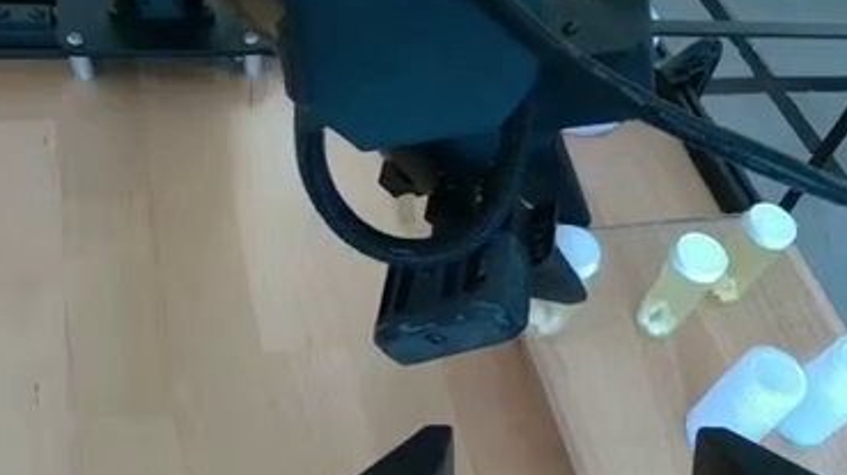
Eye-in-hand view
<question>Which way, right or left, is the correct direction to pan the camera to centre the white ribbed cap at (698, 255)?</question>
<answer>right</answer>
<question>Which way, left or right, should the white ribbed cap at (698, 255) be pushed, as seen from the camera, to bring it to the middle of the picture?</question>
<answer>left</answer>
